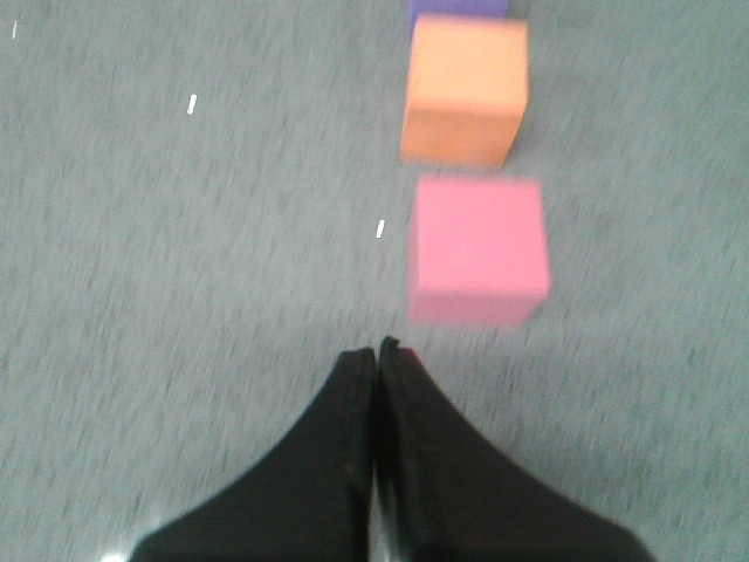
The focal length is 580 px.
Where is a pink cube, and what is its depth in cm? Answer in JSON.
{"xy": [480, 254], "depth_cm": 26.1}
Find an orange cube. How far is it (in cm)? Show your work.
Position in the image: (466, 98)
Opposite edges: (409, 85), (527, 96)
Size in the image = sqrt((527 - 409)**2 + (96 - 85)**2) = 119 px
Actual size ~ 6.0 cm
Depth = focal length * actual size / size in the image = 580 * 6.0 / 119 = 29.2 cm
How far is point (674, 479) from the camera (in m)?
0.282
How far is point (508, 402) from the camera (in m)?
0.296
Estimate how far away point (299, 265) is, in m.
0.323
